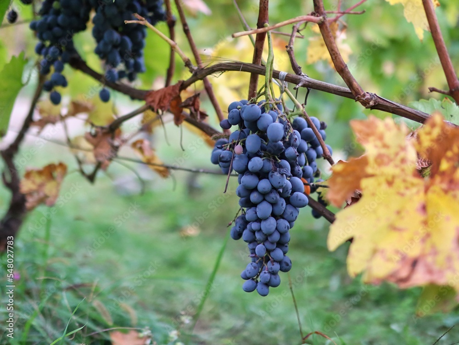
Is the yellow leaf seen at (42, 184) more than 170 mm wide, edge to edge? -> no
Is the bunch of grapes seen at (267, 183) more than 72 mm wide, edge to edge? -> yes
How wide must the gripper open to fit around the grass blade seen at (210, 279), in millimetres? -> 6 mm
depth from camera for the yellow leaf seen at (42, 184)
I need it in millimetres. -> 850 mm
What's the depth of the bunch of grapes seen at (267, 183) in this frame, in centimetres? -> 57.9 cm
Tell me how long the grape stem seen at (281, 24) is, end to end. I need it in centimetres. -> 8.7 cm
